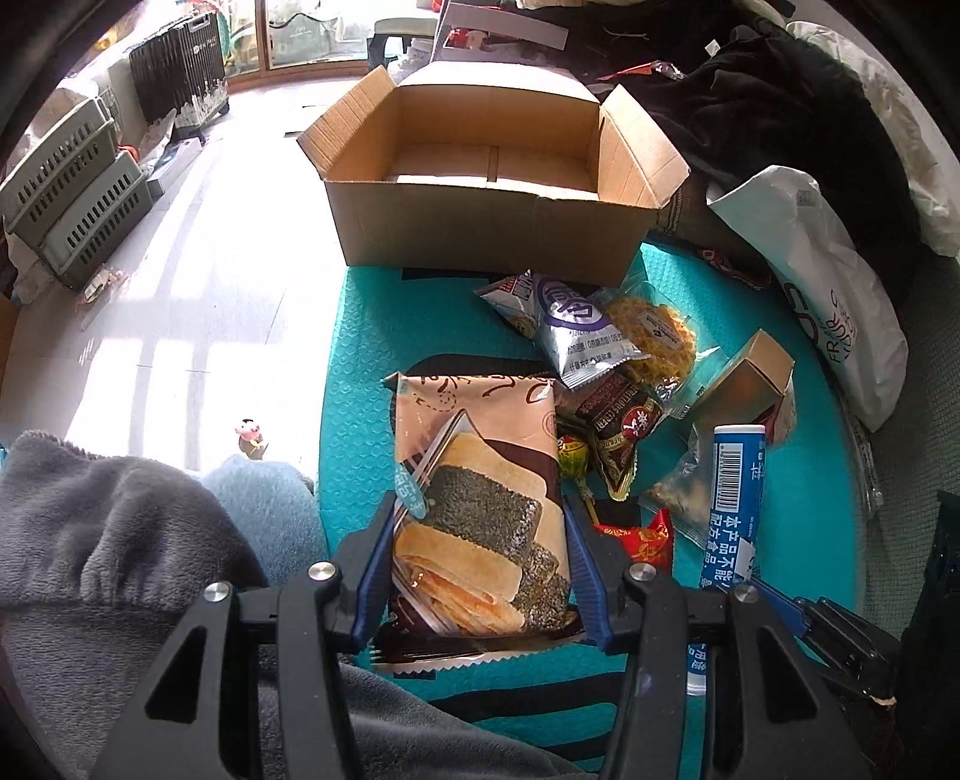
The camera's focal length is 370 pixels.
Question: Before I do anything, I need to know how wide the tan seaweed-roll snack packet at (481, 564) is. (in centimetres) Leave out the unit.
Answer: 4.9

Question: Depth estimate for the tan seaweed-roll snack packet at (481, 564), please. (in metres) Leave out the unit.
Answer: 0.097

